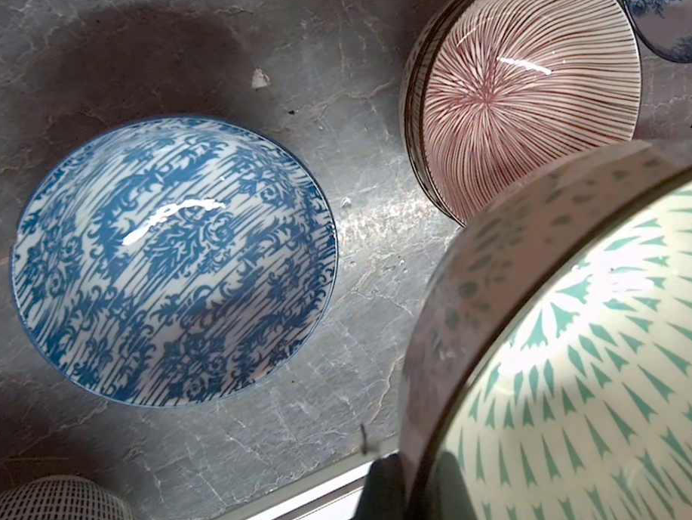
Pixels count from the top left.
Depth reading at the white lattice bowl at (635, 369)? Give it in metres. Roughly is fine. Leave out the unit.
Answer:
0.15
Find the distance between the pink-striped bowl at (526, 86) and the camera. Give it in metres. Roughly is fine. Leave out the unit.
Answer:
0.25
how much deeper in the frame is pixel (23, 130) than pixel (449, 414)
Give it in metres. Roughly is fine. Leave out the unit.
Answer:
0.15
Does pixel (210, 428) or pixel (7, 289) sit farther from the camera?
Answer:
pixel (210, 428)
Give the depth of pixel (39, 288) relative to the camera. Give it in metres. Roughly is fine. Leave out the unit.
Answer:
0.21
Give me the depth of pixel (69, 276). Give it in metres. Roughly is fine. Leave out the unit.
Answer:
0.23
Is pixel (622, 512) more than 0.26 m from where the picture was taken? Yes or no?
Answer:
no
